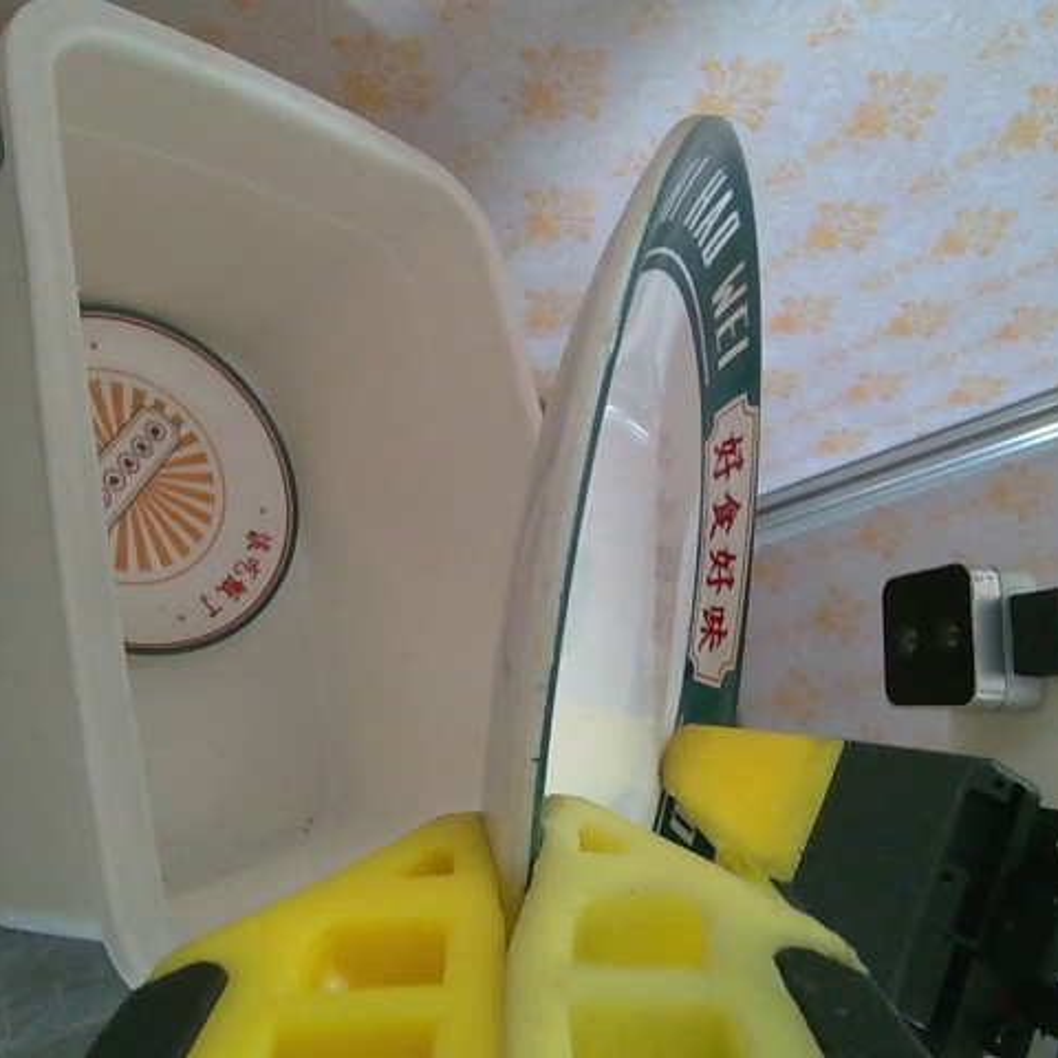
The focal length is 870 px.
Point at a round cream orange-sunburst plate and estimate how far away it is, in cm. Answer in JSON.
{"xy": [195, 463], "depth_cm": 45.4}
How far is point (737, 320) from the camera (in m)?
0.19
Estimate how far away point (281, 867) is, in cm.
43.1
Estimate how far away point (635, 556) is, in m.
0.19
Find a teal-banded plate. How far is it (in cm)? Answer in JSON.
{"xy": [624, 622], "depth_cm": 18.7}
